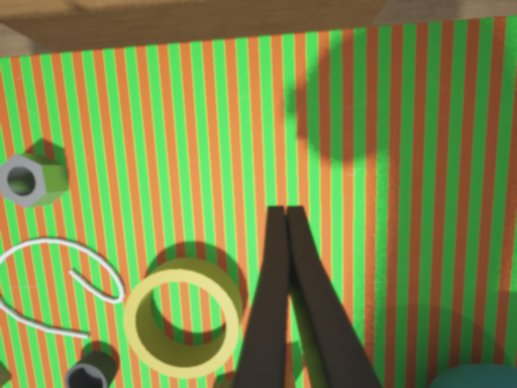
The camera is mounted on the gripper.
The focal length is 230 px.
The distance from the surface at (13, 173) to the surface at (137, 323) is 15.9 cm.
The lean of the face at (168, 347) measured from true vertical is 0 deg.
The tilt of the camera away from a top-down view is 7 deg.
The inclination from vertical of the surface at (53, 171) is 0 deg.
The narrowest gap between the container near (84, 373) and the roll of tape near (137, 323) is 4.7 cm.
